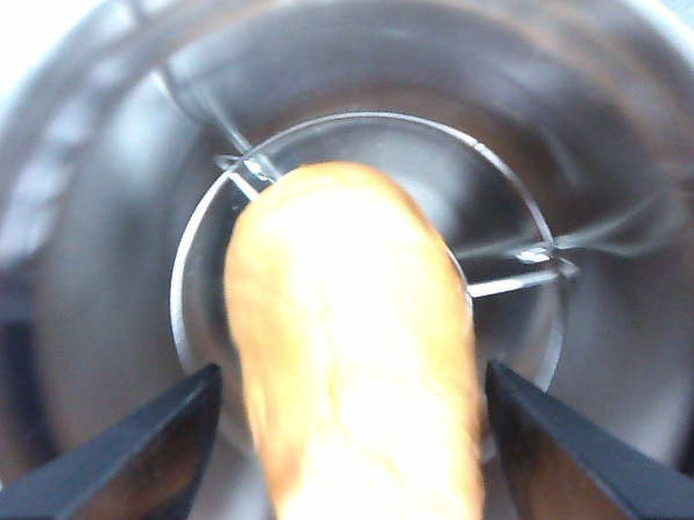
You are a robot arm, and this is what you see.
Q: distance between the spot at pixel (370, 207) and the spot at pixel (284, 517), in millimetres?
63 mm.
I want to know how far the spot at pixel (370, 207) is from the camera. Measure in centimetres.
11.1 cm.
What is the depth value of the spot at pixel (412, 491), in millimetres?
94 mm.
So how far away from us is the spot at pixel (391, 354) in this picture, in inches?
4.0 in.
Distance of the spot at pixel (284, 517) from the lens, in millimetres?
101 mm.
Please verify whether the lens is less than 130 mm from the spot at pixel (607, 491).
Yep.
